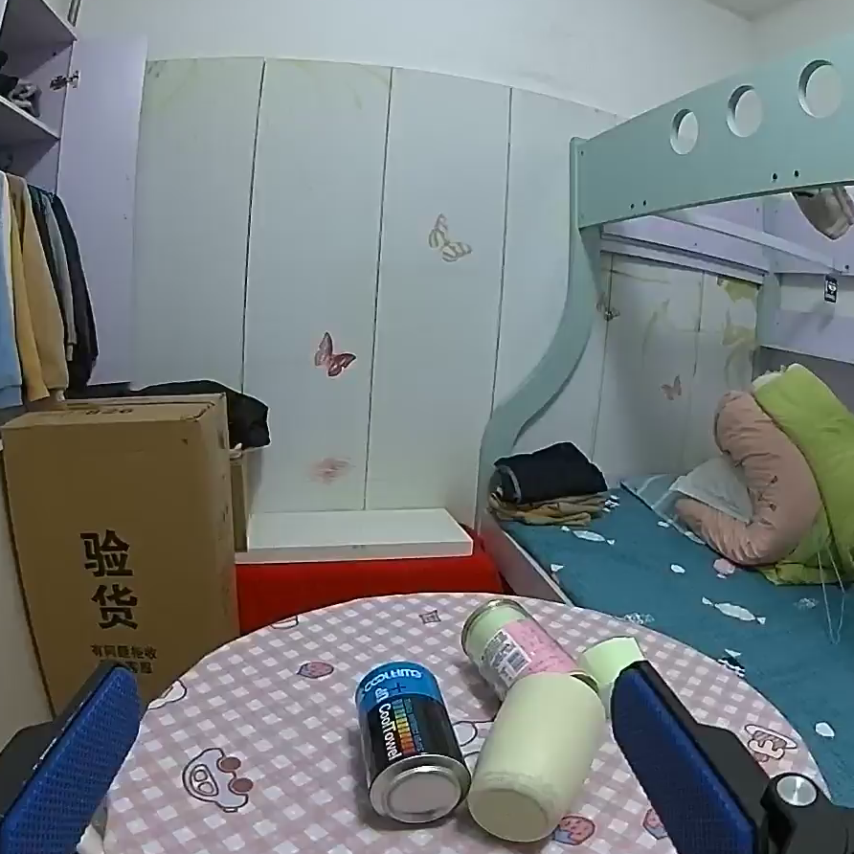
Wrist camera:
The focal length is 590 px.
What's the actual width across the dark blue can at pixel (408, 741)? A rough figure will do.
Just about 6cm.
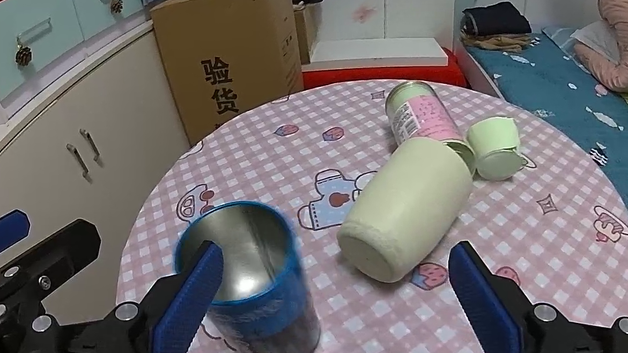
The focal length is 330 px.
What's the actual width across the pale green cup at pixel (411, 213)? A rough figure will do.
Just about 7cm.
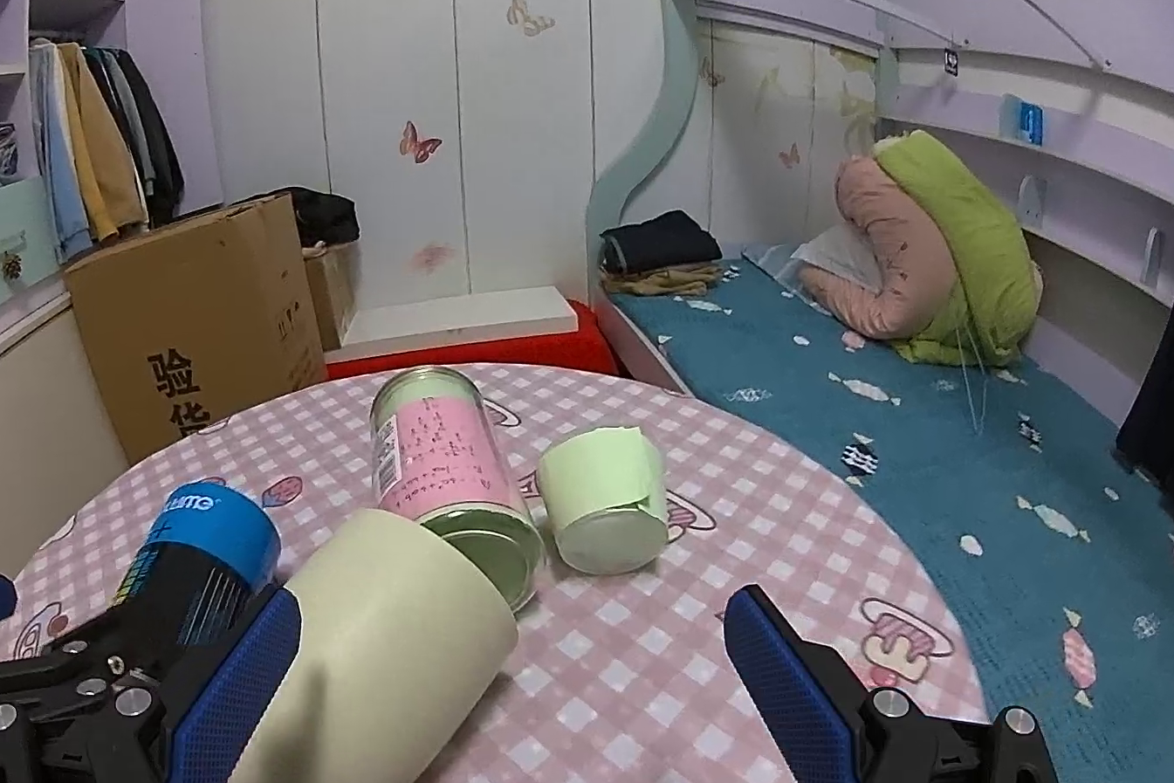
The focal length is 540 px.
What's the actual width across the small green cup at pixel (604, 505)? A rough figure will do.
Just about 5cm.
